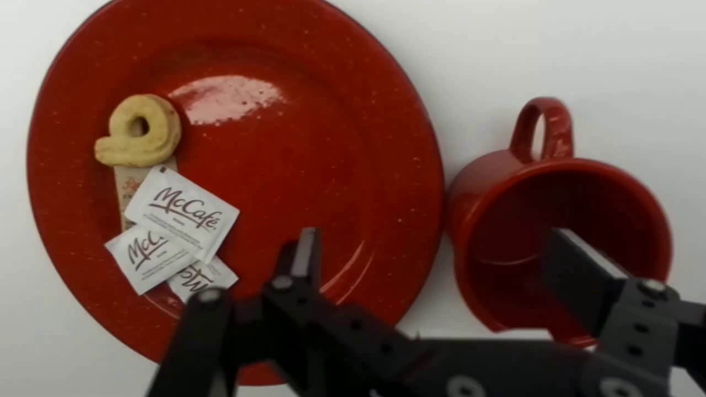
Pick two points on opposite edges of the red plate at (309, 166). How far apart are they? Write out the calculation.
Physical size ≈ 26.1 cm
Opposite edges: (30, 196), (433, 133)
Size in pixels = √((433 − 30)² + (196 − 133)²) = 408 px
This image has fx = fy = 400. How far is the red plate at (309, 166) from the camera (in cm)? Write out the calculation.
Depth = focal length × physical size / size in pixels = 400 × 26.1 / 408 = 25.6 cm
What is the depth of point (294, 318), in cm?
10.1
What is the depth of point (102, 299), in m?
0.28
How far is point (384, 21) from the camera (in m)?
0.24
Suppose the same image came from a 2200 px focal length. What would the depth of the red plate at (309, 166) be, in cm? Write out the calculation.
Depth = focal length × physical size / size in pixels = 2200 × 26.1 / 408 = 140.7 cm
